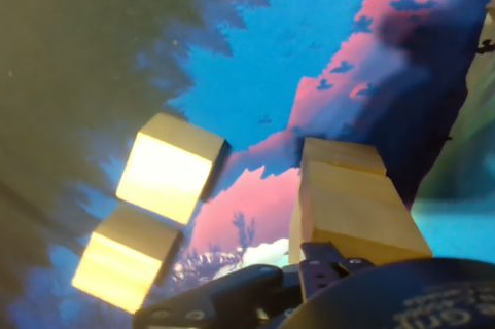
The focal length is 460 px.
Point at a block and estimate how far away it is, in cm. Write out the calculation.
Position in the image: (175, 152)
Opposite edges: (150, 211), (186, 122)
Size in the image = sqrt((186 - 150)**2 + (211 - 122)**2) = 96 px
Physical size ~ 7.9 cm
Distance = focal length * physical size / size in the image = 460 * 7.9 / 96 = 37.9 cm
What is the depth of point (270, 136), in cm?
39.3
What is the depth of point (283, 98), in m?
0.382
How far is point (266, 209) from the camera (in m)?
0.414
